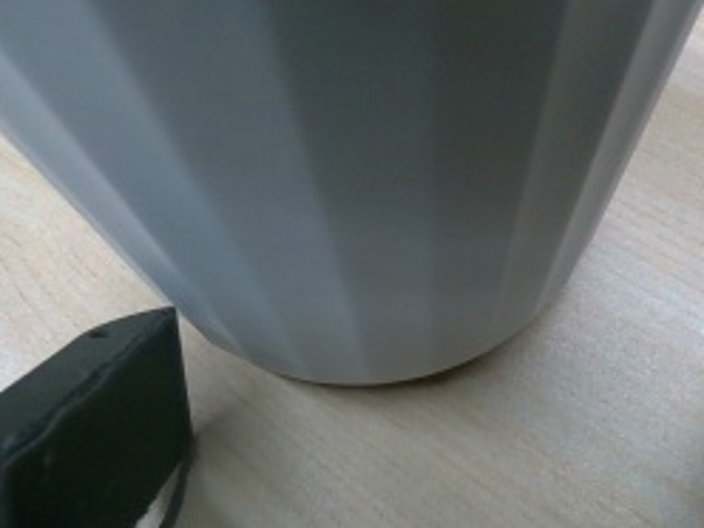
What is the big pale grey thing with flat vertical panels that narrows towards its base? It is a tapered container, such as a cup or pot.
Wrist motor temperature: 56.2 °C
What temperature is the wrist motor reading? The wrist motor is reading 56.2 °C.
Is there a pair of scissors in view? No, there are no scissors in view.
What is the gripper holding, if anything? Nothing that can be seen.
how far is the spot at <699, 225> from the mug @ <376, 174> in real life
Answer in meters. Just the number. 0.084
